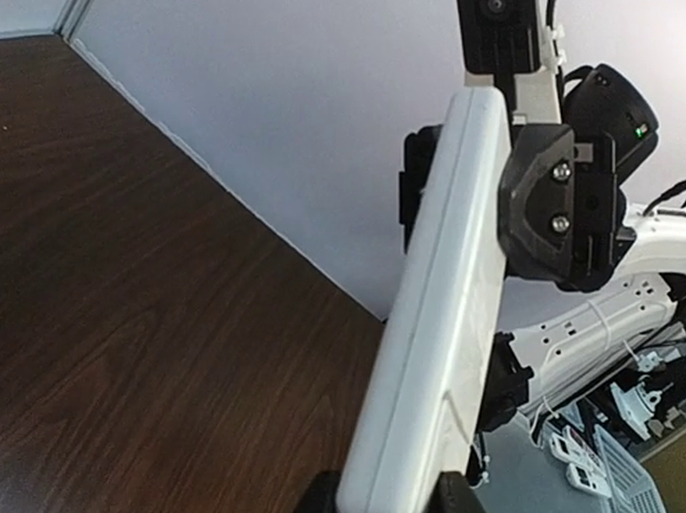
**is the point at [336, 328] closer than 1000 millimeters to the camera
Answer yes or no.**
yes

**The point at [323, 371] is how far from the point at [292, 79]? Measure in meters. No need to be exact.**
0.38 meters

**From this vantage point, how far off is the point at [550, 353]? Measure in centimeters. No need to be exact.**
44 centimeters

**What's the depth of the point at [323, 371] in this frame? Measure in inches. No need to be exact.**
20 inches

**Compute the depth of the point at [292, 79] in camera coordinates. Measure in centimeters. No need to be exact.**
60 centimeters

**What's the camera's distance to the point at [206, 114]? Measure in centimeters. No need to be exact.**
64 centimeters

